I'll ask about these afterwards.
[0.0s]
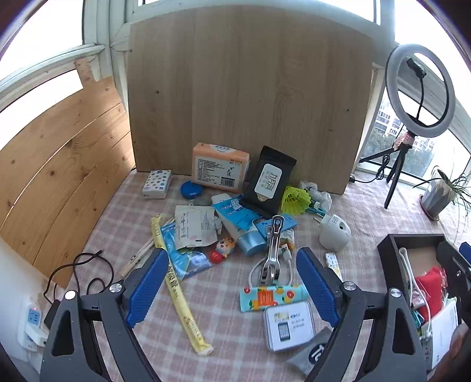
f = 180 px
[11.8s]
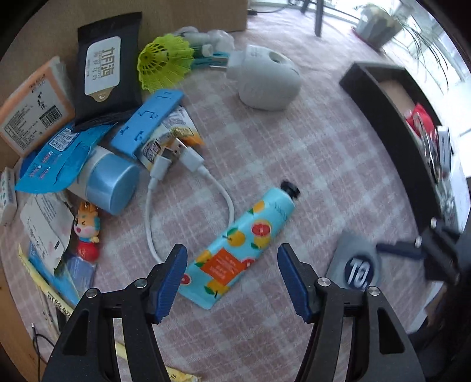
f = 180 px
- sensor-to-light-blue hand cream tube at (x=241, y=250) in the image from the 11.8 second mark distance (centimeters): 12.9
